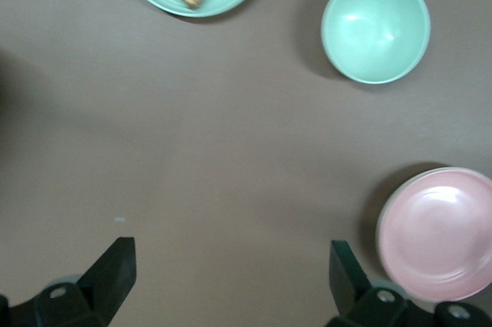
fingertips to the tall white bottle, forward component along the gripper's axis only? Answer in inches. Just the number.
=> not found
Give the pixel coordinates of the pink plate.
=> 444,233
